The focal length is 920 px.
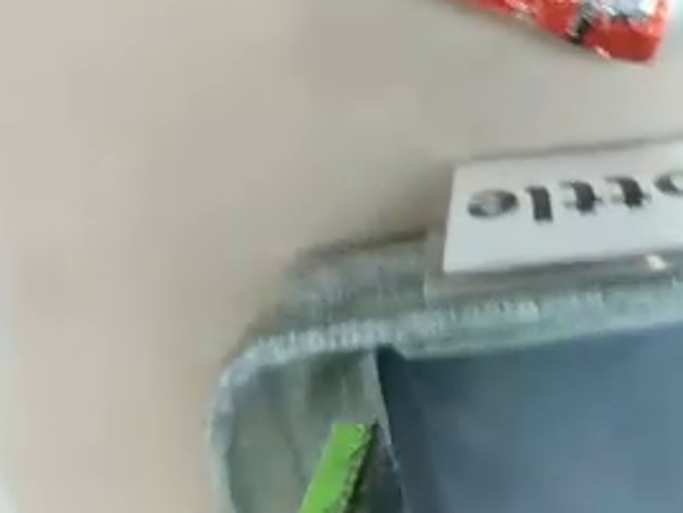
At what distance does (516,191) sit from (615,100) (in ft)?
0.18

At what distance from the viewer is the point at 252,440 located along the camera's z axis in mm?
276

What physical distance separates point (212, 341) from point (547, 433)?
129 mm

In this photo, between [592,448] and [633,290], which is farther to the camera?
[592,448]

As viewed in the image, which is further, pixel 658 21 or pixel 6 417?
pixel 6 417

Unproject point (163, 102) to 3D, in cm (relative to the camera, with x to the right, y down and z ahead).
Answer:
(-6.6, -5.5, 33.2)

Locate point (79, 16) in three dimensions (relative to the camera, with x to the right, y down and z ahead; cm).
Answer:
(-10.1, -8.8, 33.2)

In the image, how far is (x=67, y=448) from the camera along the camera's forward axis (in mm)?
365

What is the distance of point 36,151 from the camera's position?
344 mm

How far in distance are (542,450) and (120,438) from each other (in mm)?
165

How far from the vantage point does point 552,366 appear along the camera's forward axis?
1.057ft

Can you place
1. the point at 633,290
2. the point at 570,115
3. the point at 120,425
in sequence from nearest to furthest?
1. the point at 633,290
2. the point at 570,115
3. the point at 120,425

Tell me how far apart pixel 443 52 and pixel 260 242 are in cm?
9.5

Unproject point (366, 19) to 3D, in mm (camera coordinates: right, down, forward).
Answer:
(8, -83, 314)

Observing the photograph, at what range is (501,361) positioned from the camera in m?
0.33

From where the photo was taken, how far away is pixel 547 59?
0.31 m

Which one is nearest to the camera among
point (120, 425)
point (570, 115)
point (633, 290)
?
point (633, 290)

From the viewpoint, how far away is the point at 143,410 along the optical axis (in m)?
0.36

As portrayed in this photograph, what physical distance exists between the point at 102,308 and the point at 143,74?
91 mm

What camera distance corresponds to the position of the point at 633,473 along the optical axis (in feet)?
1.07

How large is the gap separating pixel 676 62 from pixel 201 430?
224 millimetres

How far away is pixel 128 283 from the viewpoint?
0.35 meters
